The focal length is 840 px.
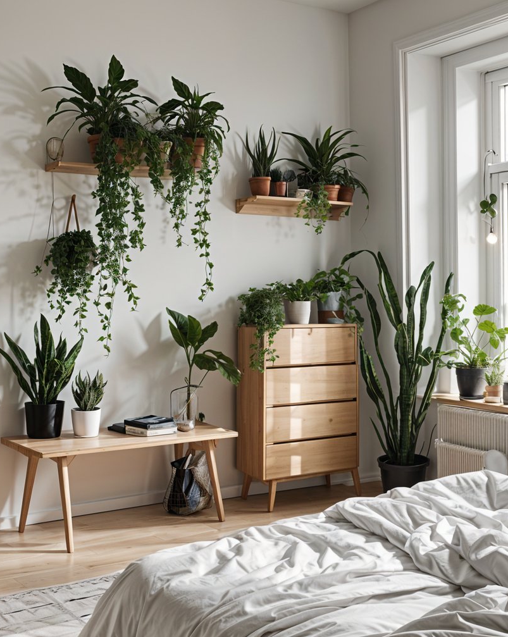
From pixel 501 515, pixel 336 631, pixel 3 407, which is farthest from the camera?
pixel 3 407

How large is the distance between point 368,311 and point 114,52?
2.13 meters

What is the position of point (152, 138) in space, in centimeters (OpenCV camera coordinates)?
(-51, -90, 422)

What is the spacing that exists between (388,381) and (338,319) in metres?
0.46

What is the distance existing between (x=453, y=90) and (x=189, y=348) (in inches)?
84.1

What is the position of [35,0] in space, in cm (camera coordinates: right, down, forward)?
(-111, -161, 426)

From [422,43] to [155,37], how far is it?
149 centimetres

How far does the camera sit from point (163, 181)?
15.2ft

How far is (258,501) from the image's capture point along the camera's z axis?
4.79 m

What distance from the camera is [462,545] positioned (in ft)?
7.04

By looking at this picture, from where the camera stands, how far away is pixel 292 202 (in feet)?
15.8

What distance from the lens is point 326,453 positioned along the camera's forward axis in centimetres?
477

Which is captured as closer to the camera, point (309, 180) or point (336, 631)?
point (336, 631)

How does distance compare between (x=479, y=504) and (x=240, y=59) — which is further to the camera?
(x=240, y=59)

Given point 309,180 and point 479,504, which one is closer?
point 479,504

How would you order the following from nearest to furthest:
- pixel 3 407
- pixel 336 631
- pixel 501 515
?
pixel 336 631
pixel 501 515
pixel 3 407

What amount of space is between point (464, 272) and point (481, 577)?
9.72 feet

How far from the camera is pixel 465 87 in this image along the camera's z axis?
191 inches

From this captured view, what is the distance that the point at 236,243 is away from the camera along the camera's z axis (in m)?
4.86

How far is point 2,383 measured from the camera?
13.8 feet

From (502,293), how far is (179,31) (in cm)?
234

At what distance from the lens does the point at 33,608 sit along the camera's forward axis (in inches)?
124

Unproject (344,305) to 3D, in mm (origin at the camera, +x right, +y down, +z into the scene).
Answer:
(537, -79, 4969)
